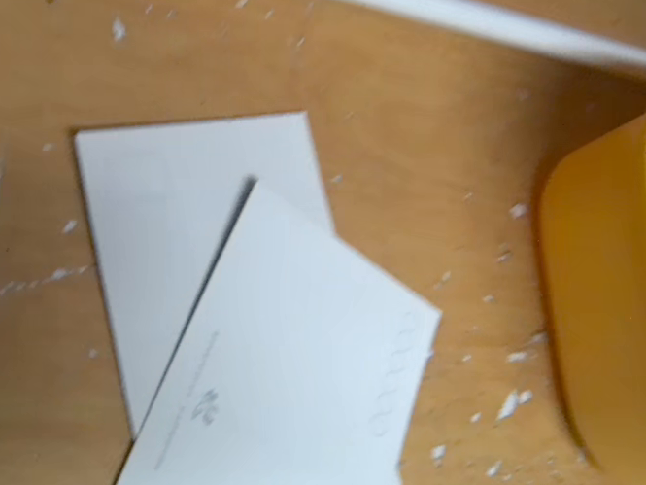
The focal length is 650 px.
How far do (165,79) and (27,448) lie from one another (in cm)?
12.2

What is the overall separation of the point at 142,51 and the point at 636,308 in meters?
0.198

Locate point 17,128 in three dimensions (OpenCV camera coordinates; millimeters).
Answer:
(-96, -33, 191)

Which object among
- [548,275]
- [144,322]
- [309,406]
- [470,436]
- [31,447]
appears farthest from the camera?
[548,275]

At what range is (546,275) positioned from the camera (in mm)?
301

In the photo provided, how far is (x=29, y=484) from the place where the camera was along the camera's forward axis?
0.578 feet

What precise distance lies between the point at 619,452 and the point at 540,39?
0.549 feet

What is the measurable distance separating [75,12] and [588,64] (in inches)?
9.86

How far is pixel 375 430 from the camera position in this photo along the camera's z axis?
0.790ft

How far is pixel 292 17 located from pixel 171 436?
0.512 feet

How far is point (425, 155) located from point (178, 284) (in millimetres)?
122

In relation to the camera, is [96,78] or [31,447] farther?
[96,78]

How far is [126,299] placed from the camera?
200 mm

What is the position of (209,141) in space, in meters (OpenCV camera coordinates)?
(-0.041, -0.034, 0.227)

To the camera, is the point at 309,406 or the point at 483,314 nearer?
the point at 309,406

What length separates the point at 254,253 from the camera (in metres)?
0.228

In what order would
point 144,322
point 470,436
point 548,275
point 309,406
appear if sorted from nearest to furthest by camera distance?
point 144,322 < point 309,406 < point 470,436 < point 548,275

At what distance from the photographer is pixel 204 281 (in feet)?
0.709

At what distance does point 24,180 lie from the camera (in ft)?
0.622

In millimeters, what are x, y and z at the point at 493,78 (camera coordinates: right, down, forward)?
(75, -71, 312)

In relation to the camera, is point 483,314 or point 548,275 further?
point 548,275

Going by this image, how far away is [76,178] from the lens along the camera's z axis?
0.199 meters

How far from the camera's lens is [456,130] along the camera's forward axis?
0.293m
